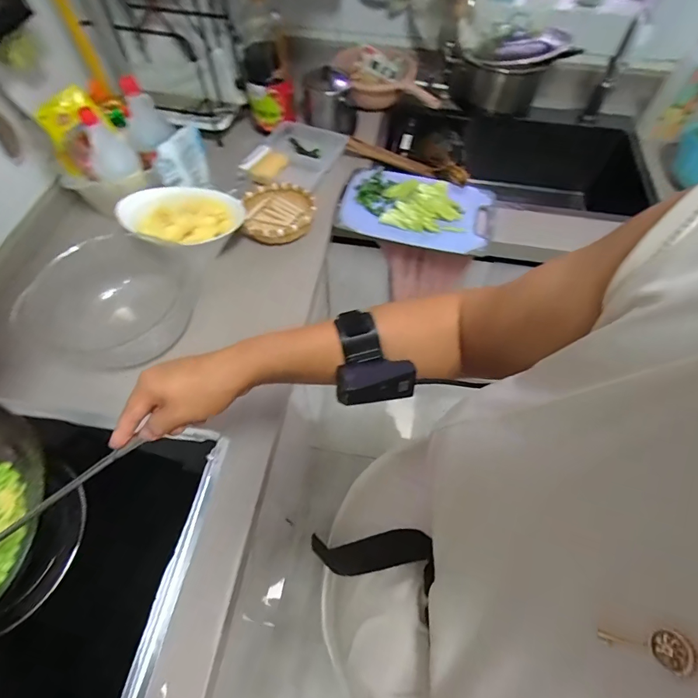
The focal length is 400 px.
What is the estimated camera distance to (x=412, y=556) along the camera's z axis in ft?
0.893

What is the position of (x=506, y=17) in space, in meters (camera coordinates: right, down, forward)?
(0.410, -0.863, 1.032)

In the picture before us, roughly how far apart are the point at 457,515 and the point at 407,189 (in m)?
0.786

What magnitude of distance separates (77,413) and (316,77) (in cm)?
85.6

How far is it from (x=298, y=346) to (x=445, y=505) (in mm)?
177

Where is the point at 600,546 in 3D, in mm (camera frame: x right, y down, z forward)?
(111, 87, 175)

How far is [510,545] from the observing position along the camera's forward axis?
0.206 meters

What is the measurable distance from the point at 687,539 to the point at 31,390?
2.886ft

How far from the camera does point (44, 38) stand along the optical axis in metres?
0.779

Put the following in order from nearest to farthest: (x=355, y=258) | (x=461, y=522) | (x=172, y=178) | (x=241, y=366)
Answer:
(x=461, y=522) → (x=241, y=366) → (x=172, y=178) → (x=355, y=258)

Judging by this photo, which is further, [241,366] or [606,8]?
[606,8]

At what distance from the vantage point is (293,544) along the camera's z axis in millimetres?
1177

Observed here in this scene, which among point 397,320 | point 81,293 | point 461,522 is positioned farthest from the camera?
point 81,293

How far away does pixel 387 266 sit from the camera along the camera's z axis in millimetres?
967

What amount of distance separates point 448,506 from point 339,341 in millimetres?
168

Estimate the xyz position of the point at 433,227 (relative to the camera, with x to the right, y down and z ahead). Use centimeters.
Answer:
(17.7, -25.6, 83.3)

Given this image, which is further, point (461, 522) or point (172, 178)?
point (172, 178)

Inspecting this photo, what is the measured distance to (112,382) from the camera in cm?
68.9

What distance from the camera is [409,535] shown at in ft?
0.936

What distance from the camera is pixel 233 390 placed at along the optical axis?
344 millimetres

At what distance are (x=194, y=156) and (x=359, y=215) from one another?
35.1 cm

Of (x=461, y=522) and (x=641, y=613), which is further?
(x=461, y=522)

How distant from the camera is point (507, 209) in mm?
880
